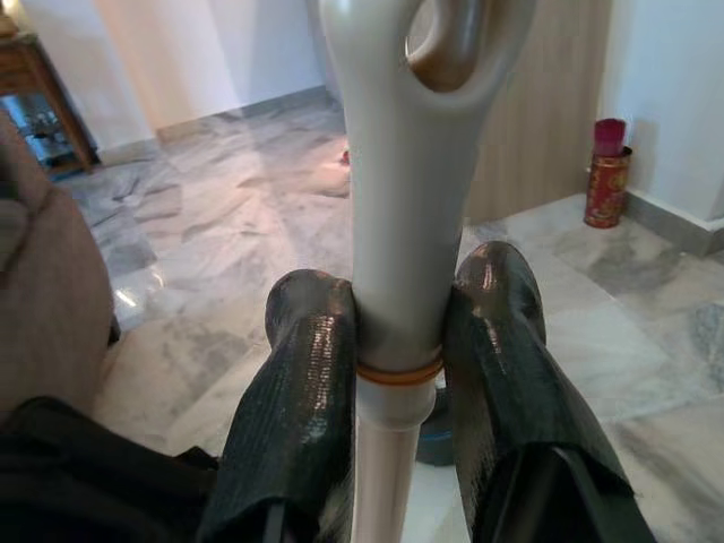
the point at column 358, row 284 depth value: 9.0 cm.
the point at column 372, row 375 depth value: 10.0 cm.
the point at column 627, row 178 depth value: 133.1 cm.
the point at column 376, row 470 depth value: 13.0 cm.
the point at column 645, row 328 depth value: 107.6 cm.
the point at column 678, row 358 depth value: 100.1 cm.
